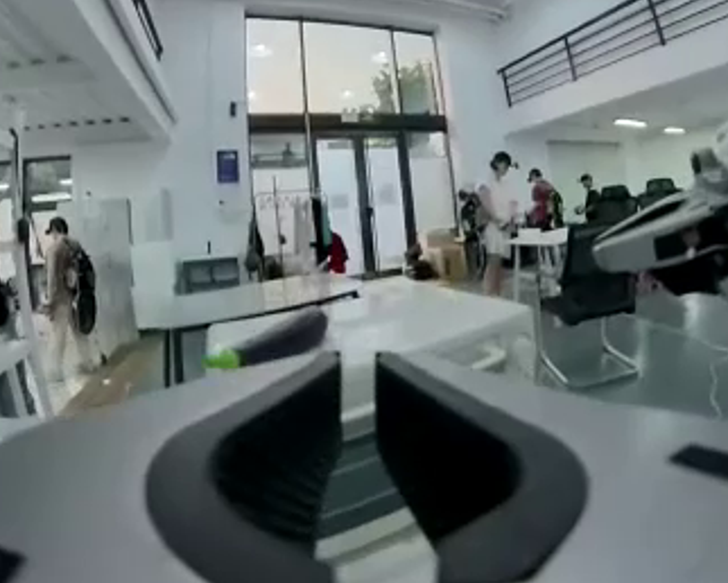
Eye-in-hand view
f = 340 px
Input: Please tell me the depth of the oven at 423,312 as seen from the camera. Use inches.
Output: ~20.3 in.
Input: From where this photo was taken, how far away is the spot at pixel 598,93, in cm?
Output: ~379.0 cm.
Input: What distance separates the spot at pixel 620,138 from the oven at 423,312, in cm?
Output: ~734.1 cm.
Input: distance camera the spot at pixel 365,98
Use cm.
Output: ~466.0 cm.
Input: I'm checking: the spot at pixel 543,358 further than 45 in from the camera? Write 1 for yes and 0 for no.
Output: 1
